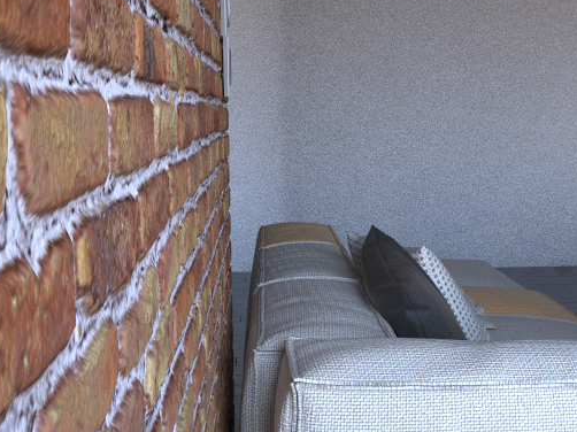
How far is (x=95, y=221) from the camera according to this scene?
561mm

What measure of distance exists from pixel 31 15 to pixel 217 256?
1.49 meters

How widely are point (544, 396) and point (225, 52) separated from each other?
1056mm

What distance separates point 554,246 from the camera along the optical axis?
6.76 metres

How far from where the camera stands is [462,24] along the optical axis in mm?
6600

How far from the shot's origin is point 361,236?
278 cm

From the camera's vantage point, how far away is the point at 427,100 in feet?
21.8

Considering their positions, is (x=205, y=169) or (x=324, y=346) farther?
(x=324, y=346)

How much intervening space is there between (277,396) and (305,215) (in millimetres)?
5070

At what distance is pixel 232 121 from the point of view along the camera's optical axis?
6631 millimetres

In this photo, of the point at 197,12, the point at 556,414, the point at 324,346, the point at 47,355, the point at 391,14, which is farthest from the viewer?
the point at 391,14

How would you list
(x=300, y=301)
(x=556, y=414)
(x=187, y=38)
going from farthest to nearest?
(x=300, y=301)
(x=556, y=414)
(x=187, y=38)

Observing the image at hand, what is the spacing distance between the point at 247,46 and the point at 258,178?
844mm

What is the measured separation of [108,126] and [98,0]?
73 mm

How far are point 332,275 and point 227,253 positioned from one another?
31 cm

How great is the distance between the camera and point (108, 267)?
0.59 metres

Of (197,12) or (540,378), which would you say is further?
(540,378)

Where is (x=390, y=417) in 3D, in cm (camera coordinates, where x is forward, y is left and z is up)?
(151, -15, -30)

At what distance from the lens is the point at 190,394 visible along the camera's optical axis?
1.19m

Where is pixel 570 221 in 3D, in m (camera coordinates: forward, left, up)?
(6.74, -1.90, -0.03)

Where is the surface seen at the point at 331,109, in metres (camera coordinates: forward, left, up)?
(6.64, -0.28, 0.69)

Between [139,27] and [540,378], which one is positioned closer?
[139,27]

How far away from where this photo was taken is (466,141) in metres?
6.68
